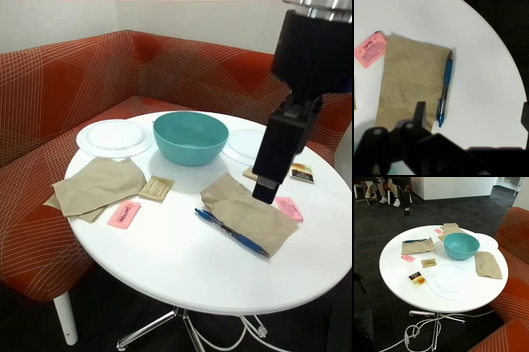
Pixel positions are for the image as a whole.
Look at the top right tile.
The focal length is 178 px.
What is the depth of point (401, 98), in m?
0.302
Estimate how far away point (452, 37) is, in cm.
28.1
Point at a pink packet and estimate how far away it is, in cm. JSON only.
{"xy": [370, 50], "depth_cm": 28.6}
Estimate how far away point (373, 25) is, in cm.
27.6
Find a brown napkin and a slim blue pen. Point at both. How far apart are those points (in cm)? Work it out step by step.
Brown napkin: pixel (411, 73), depth ≈ 29.4 cm
Slim blue pen: pixel (447, 73), depth ≈ 28.6 cm
Difference in the image plane ≈ 5.9 cm
Depth difference = 29.4 − 28.6 = 0.8 cm
Distance = √(difference in the image plane² + depth difference²) = √(5.9² + 0.8²) = 6.0 cm
